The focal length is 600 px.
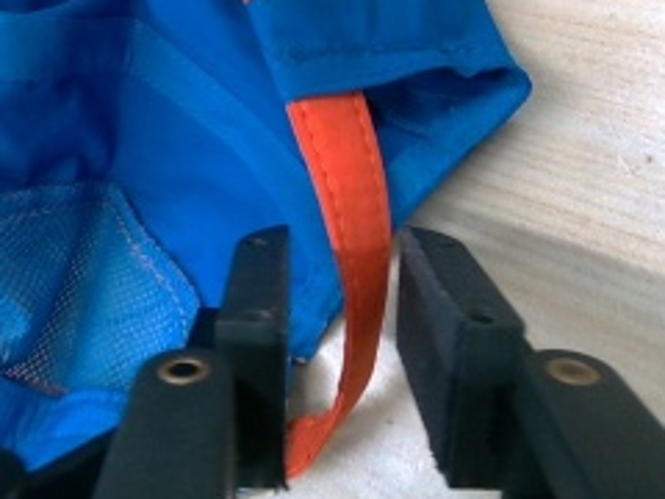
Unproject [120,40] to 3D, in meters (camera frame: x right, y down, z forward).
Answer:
(-0.047, -0.047, 0.130)

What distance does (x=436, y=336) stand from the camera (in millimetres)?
82

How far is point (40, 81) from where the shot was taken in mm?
128

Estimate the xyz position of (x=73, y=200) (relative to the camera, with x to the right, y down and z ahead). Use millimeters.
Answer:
(-65, -12, 146)

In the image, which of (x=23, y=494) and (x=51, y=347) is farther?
(x=51, y=347)

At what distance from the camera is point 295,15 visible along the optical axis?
8.5cm

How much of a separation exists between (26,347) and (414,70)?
4.39 inches

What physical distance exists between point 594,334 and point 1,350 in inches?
5.04

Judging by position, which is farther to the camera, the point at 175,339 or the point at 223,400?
the point at 175,339

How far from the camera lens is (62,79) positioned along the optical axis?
0.132 metres

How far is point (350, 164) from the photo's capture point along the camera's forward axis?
8.9 centimetres

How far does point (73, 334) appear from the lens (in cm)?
14.8

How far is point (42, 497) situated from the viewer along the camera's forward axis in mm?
59

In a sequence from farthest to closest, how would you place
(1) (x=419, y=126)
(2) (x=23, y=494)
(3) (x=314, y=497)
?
(3) (x=314, y=497), (1) (x=419, y=126), (2) (x=23, y=494)

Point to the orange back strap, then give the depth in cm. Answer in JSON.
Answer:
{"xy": [347, 184], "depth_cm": 8.9}

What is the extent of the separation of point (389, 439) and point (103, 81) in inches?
3.95

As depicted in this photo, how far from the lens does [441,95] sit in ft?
0.335
